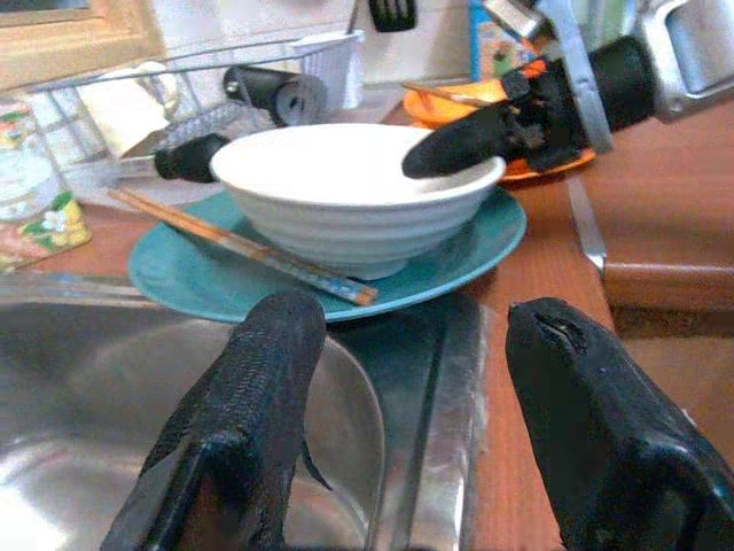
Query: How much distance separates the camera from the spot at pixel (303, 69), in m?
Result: Around 0.565m
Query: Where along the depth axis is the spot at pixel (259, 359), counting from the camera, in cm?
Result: Around 7.2cm
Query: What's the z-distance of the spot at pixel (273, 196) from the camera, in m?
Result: Around 0.217m
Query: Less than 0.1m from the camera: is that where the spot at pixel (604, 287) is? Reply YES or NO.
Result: NO
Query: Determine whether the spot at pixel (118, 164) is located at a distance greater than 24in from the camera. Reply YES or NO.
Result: NO
